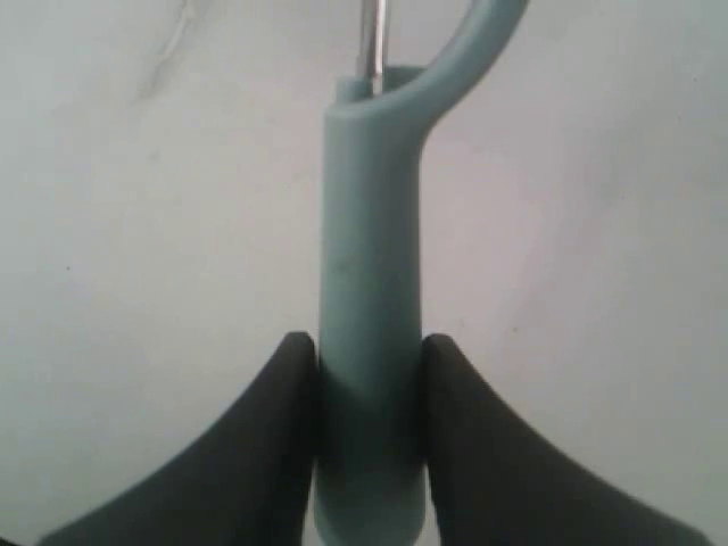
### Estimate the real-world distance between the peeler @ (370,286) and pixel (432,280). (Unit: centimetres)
Somewhere around 15.4 centimetres.

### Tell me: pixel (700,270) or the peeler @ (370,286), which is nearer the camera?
Pretty sure it's the peeler @ (370,286).

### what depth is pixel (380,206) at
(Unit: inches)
Around 4.0 inches.

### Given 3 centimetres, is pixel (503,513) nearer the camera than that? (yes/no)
no

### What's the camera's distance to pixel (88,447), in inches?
9.9 inches or so.

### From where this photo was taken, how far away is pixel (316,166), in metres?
Approximately 0.247 metres.

